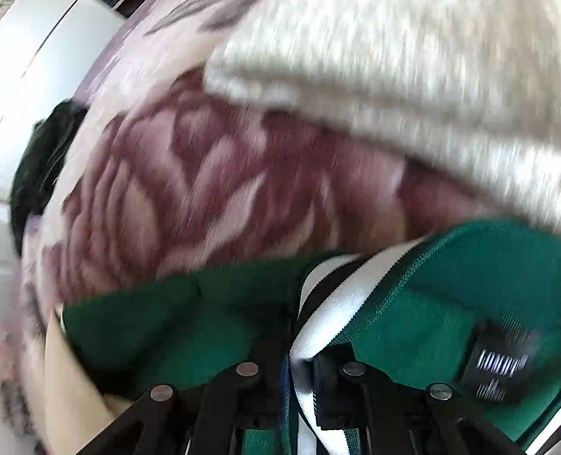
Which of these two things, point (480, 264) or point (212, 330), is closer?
point (480, 264)

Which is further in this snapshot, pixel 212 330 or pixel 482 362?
pixel 212 330

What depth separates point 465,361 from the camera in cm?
9.9

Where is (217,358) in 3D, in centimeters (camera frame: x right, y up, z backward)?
(-3.7, -7.5, -14.7)

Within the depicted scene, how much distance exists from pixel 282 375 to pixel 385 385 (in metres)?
0.03

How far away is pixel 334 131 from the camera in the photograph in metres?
0.15

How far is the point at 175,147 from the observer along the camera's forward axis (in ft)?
0.66

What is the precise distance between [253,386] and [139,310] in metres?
0.15

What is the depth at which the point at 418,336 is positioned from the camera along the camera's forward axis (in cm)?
11.2

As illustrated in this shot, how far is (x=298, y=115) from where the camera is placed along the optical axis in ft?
0.53

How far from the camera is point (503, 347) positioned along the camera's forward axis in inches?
3.59

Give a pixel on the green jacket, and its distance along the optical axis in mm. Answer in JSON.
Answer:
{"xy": [439, 296], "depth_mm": 113}

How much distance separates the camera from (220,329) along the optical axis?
0.498ft

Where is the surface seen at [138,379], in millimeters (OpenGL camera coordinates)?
(-112, -115, -173)

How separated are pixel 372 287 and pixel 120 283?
204mm

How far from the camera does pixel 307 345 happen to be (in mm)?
84

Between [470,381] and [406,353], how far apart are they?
0.04 meters
